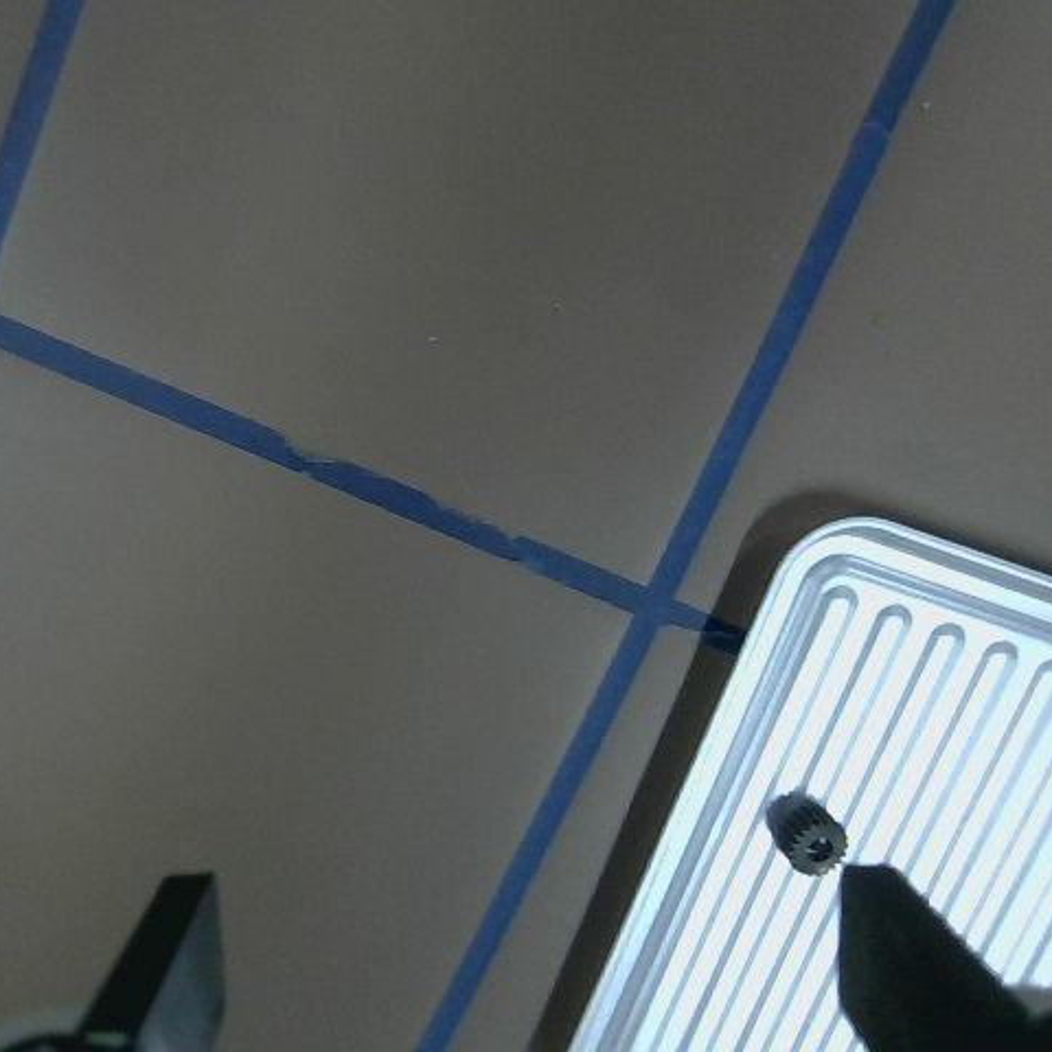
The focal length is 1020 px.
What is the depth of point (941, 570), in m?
0.338
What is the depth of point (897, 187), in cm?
31.5
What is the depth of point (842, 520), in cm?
33.0
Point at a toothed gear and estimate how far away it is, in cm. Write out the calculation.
Position in the image: (812, 833)
Edges: (783, 853), (827, 814)
Apparent size = sqrt((827 - 783)**2 + (853 - 814)**2) = 59 px
Real size ~ 2.0 cm
Depth = focal length * real size / apparent size = 1020 * 2.0 / 59 = 34.6 cm
